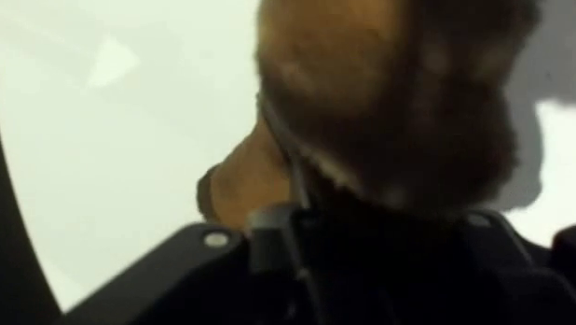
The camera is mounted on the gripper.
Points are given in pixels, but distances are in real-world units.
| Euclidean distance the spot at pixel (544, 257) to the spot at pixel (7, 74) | 24.5 cm |
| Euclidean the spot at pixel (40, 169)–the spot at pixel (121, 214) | 4.6 cm |
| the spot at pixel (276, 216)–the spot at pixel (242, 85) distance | 14.6 cm |
